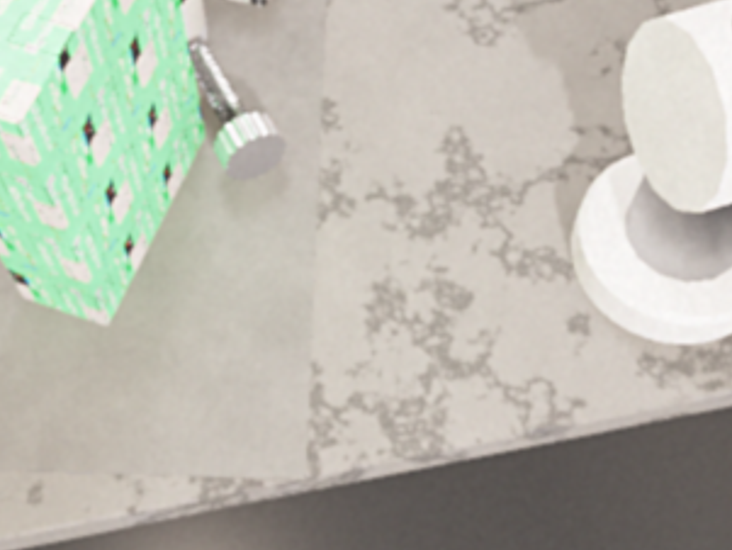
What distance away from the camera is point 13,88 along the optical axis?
0.514 m

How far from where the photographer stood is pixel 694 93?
0.542m

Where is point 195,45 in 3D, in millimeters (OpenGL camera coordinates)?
(-126, 168, -773)

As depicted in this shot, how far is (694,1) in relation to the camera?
852mm

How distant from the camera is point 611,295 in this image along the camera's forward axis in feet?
2.254

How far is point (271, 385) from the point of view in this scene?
676 mm

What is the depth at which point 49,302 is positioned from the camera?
69.5 centimetres

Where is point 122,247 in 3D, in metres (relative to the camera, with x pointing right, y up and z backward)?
(-0.161, 0.018, -0.680)

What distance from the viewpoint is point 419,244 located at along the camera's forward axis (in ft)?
2.410

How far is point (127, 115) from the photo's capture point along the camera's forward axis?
628 mm

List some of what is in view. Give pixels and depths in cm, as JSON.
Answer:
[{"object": "bolt", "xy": [244, 135], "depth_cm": 71.7}]
